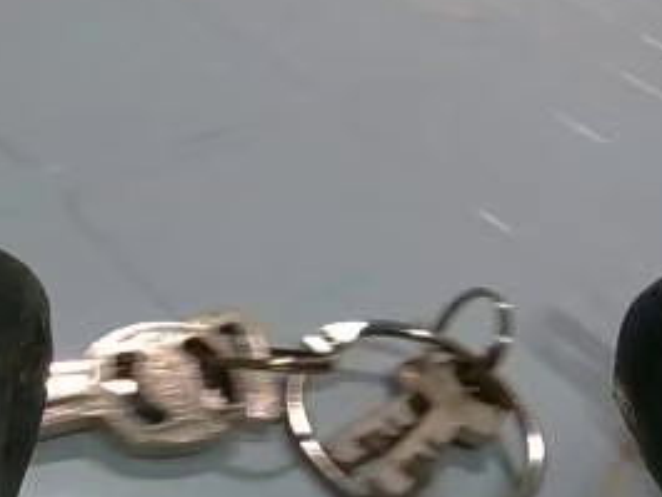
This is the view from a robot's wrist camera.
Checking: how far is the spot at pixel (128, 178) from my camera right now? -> 20.6 centimeters.
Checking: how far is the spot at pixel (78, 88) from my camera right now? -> 23.7 centimeters.
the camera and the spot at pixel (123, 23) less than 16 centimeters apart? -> No.
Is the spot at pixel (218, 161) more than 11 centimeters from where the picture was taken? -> Yes.
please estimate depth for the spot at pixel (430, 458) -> 15.9 centimeters.
